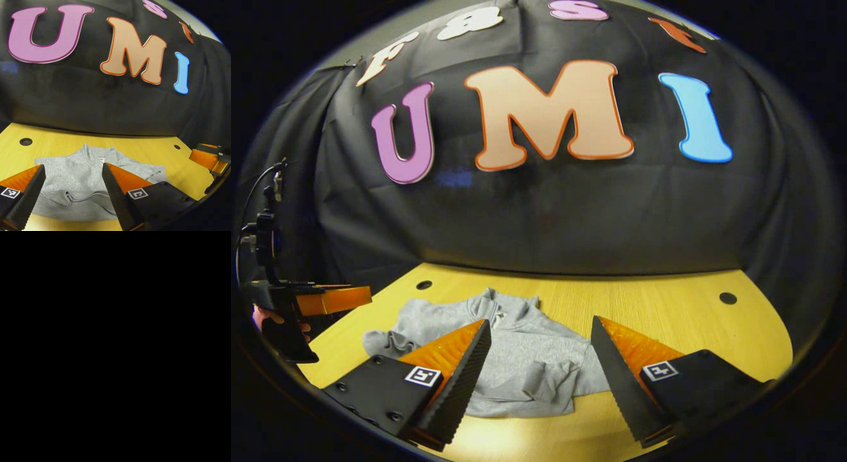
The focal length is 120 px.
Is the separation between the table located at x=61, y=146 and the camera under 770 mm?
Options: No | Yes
Yes
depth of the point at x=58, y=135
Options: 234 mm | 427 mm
427 mm
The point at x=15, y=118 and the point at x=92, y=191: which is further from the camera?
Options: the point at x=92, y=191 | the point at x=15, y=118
the point at x=15, y=118
